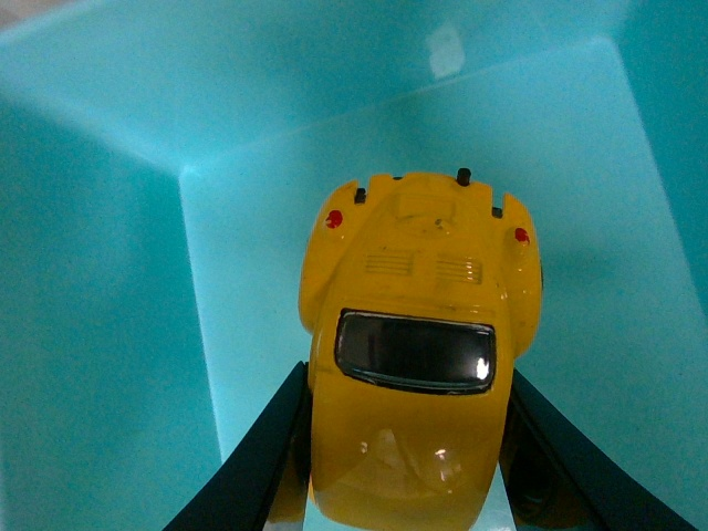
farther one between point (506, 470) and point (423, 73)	point (423, 73)
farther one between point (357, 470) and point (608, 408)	point (608, 408)
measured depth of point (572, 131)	0.195 m
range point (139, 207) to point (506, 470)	0.179 m
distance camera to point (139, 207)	0.194 m
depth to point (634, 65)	0.186 m
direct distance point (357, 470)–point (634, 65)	0.203 m
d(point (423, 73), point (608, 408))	0.164 m
